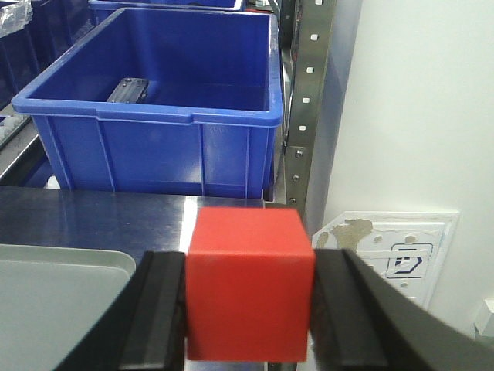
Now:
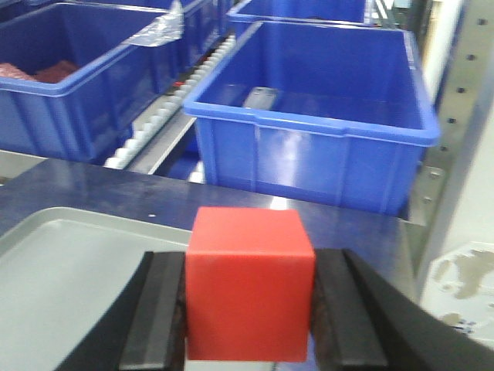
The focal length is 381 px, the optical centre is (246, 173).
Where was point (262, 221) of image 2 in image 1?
moved
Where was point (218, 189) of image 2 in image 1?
[73, 193]
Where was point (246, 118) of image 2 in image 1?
[86, 112]
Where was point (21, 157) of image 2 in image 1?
out of view
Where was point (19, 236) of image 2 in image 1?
out of view
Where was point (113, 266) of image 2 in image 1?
out of view
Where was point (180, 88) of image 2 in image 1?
hidden
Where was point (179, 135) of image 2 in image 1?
[35, 137]
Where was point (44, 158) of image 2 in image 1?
out of view
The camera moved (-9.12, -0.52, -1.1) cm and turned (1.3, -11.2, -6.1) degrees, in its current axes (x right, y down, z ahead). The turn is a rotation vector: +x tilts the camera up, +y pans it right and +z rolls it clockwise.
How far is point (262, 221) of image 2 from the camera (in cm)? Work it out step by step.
Match in image 1: it moved, so can't triangulate
Depth by eye ≈ 11.8 cm
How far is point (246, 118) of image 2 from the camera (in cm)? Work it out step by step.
Match in image 1: (86, 112)
Lens distortion: small
With the camera's turn undone = (86, 112) rotated by (-1.3, 11.2, 6.1) degrees = (175, 112)
Disparity in x = 175 - 246 = -71 px
Pixels from centre = 175 - 246 = -71 px
Depth = (focal length × move right - pixels from centre × move ahead) / disparity = (381 × (-9.12) - (-71) × (-1.1)) / (-71) = (-3474.72 - 78.1) / (-71) = -3552.82 / (-71) = 50.0 cm
